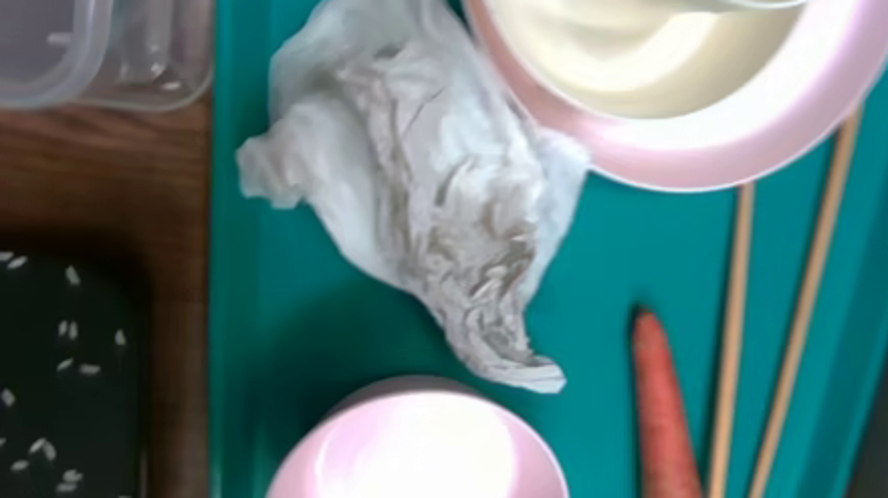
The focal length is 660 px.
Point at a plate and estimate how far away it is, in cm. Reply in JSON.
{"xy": [705, 150], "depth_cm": 27.2}
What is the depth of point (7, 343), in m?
0.248
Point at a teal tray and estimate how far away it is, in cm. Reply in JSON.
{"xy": [315, 331], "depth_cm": 27.0}
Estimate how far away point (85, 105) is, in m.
0.234
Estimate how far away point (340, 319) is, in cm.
27.1
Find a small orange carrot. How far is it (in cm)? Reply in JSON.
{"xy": [671, 474], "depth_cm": 29.9}
